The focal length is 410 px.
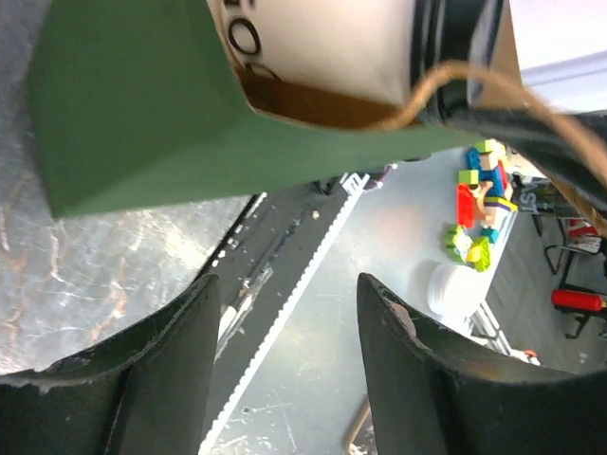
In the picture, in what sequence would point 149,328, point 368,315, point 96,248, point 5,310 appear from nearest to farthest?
1. point 149,328
2. point 368,315
3. point 5,310
4. point 96,248

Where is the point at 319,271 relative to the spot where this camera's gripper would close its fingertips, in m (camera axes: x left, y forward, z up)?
(-0.026, 0.387, -0.038)

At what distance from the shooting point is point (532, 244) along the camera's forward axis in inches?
126.72

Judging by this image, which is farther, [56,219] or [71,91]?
[56,219]

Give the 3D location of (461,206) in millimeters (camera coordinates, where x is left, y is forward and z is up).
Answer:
(-300, 788, 41)

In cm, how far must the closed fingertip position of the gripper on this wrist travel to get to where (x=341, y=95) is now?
7.9

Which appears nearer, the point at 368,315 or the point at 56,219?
the point at 368,315

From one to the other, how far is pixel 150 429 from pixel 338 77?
5.47 inches

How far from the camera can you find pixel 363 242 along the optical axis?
1.954 ft

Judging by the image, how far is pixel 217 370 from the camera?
1.436 ft

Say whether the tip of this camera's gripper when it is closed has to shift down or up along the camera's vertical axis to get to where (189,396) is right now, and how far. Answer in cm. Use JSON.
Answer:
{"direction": "down", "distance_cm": 2.3}

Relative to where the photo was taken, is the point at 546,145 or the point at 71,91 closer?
the point at 546,145

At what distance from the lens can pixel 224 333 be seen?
1.448ft

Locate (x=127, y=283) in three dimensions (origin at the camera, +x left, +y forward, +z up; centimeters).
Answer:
(16.1, 36.9, -5.2)

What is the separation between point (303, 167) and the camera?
8.28 inches

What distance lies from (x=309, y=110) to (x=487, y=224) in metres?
0.746

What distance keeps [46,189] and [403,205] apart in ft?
1.633

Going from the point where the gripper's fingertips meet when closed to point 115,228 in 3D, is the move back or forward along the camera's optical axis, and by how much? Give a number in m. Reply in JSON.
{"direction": "forward", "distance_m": 0.210}

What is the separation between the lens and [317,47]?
159mm

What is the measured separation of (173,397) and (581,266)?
4582mm

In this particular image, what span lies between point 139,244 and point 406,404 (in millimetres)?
339

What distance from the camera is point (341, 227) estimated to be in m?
0.560

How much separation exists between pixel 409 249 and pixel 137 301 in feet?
1.464

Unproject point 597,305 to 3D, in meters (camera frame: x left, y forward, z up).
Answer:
(-2.547, 3.600, -0.679)

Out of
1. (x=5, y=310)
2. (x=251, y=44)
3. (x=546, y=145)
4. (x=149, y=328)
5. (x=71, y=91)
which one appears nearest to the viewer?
(x=149, y=328)

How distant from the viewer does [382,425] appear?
4.13 inches

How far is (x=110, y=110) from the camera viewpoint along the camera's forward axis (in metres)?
0.200
